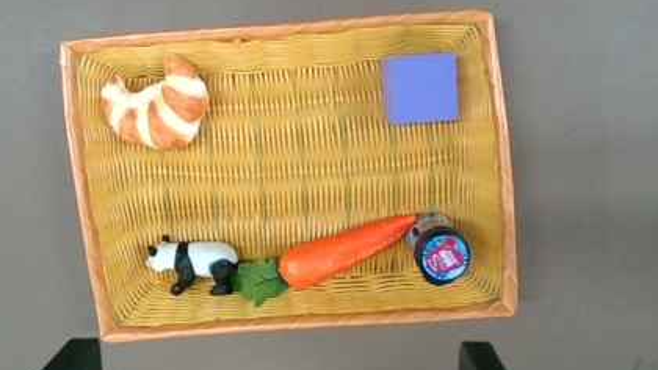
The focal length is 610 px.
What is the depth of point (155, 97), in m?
0.57
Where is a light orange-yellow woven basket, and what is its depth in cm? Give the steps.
Pixel: (298, 160)
Opposite edges: (77, 192), (510, 160)
Span in the image = √((510 - 77)² + (192 - 160)²) = 434 px
True span ≈ 39.7 cm
Distance from the camera = focal length · true span / span in the image = 610 · 39.7 / 434 = 55.8 cm
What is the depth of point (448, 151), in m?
0.61
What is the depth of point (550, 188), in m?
0.62
